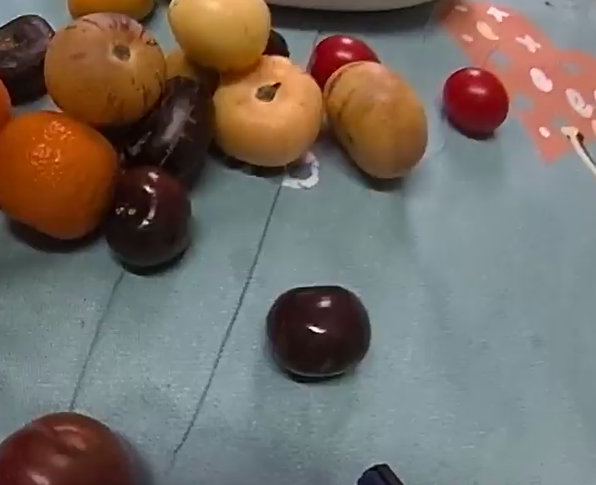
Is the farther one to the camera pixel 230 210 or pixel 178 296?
pixel 230 210

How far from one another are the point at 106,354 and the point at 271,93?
11.3 centimetres

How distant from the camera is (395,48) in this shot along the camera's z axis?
0.863 feet

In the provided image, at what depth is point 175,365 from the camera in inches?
5.84

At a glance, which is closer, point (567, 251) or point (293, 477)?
point (293, 477)

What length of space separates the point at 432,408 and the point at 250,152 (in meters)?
0.109

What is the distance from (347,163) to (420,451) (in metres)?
0.115

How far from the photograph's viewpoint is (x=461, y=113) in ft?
0.757

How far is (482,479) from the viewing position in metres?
0.149

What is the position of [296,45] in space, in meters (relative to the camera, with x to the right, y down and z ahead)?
(0.004, -0.098, 0.246)

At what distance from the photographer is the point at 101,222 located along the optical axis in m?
0.160

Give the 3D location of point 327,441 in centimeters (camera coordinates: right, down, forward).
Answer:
(1.1, 5.8, 14.5)

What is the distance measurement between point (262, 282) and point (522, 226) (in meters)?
0.123

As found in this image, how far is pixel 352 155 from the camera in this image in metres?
0.200

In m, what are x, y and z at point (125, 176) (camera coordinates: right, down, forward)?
(-0.054, -0.022, 0.157)

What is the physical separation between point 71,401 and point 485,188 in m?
0.189

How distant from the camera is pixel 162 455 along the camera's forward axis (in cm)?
13.2

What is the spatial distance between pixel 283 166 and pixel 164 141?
0.054 metres

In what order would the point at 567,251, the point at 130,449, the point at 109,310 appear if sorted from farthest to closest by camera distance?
the point at 567,251, the point at 109,310, the point at 130,449

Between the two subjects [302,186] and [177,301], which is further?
[302,186]

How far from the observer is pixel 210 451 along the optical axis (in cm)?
13.6

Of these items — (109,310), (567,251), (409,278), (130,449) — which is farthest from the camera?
(567,251)

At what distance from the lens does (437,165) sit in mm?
223
